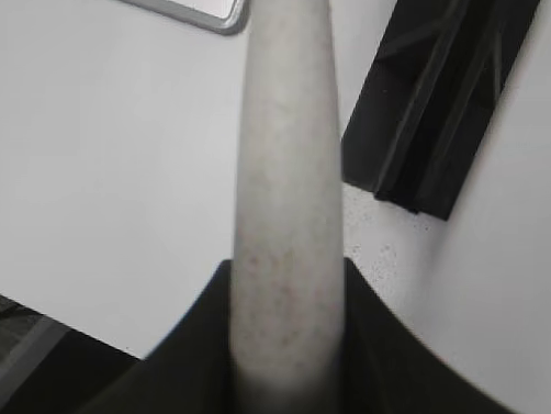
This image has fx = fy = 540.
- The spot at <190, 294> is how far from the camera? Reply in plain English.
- In this image, the depth of the spot at <190, 294> is roughly 36.6 cm.
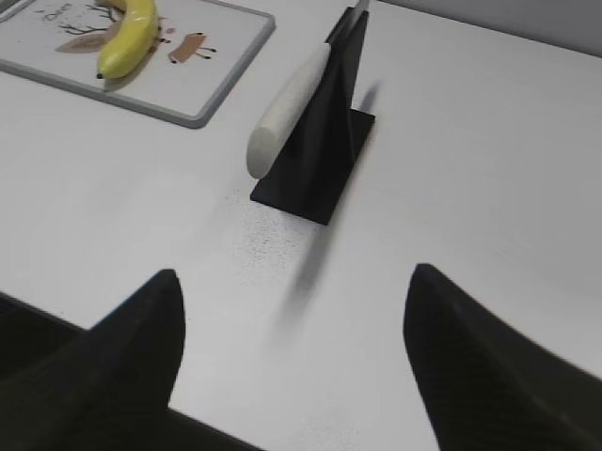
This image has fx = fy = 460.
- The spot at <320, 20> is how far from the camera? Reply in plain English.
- In this image, the depth of the spot at <320, 20> is roughly 61.1 cm.
